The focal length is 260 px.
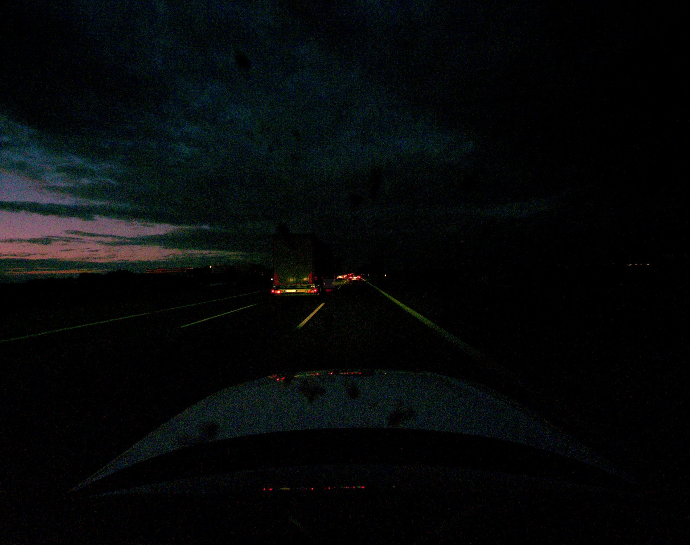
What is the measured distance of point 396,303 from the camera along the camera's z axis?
42.5ft

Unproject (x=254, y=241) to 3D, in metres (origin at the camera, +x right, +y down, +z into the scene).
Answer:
(-5.08, -1.54, 13.79)

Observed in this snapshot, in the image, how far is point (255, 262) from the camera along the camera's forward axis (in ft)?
45.6

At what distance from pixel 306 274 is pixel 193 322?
6282mm

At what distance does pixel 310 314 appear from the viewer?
9.94 meters

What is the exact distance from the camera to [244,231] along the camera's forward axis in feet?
44.7

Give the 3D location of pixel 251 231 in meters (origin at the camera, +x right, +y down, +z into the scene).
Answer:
(-5.29, -2.06, 13.84)

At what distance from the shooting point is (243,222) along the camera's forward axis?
13490 mm

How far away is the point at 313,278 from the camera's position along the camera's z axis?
576 inches

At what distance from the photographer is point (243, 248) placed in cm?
1382

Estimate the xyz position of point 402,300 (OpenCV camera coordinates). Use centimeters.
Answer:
(292, 160, 1418)

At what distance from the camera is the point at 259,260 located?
13.9m

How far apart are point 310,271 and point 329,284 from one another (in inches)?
439

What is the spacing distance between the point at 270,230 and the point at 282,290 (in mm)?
3463

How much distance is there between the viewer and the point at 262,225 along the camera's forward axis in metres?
13.8
